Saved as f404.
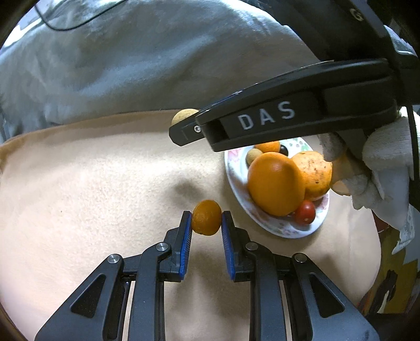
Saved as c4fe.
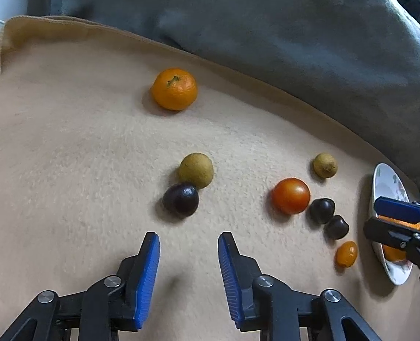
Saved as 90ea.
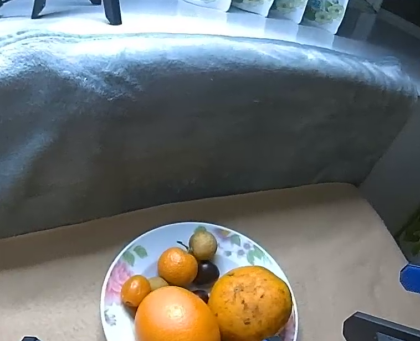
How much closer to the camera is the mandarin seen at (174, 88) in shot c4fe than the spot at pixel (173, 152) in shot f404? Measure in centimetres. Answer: 5.2
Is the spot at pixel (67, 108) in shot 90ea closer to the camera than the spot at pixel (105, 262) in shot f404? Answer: No
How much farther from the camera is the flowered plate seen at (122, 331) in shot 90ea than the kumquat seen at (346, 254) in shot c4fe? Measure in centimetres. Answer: 6.0
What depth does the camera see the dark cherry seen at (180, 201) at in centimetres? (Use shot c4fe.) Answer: 13.6
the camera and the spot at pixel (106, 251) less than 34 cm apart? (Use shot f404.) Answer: Yes
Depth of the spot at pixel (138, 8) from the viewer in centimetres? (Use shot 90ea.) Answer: 36.3
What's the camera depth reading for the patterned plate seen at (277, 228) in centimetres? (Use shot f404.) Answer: 16.0
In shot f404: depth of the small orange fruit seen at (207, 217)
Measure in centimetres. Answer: 11.1
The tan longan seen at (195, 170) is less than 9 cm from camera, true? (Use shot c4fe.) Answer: No
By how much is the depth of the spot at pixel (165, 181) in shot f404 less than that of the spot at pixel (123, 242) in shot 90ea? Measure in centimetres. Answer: 13.6
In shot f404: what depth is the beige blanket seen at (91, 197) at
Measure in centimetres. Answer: 15.9
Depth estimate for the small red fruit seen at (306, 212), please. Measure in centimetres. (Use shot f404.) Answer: 15.7
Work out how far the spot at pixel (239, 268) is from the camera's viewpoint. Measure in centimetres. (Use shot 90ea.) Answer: 28.1
